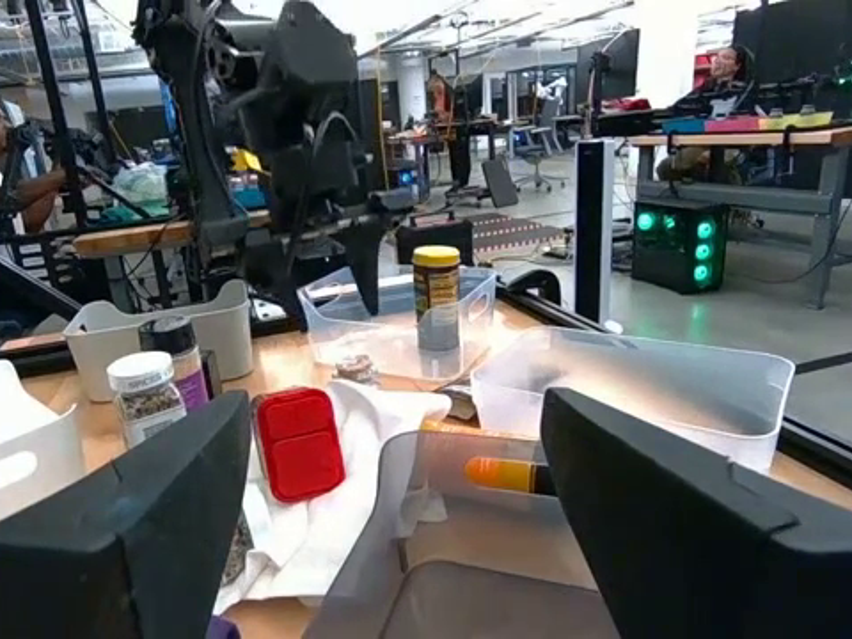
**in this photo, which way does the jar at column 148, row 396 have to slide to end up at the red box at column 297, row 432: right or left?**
right

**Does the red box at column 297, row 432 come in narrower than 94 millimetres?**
yep

